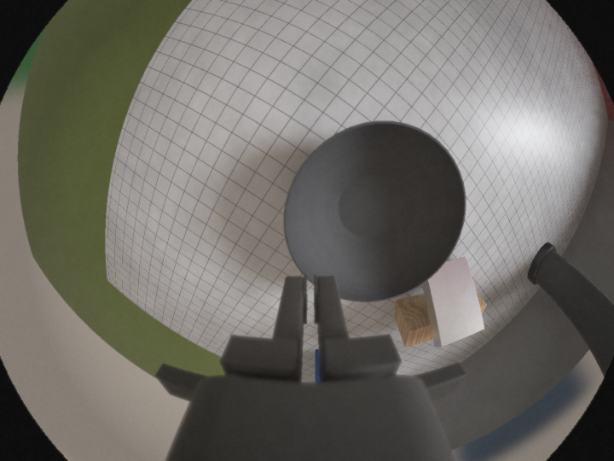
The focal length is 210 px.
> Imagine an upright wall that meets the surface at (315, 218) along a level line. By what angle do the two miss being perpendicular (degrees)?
33 deg
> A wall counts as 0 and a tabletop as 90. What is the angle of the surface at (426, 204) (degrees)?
57 deg
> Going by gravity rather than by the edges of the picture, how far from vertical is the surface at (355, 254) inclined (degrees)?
59 deg
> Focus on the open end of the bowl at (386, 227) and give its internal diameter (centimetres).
15.1 cm
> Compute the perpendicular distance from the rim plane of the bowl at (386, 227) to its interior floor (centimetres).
4.6 cm
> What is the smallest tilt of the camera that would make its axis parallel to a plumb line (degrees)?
25 deg
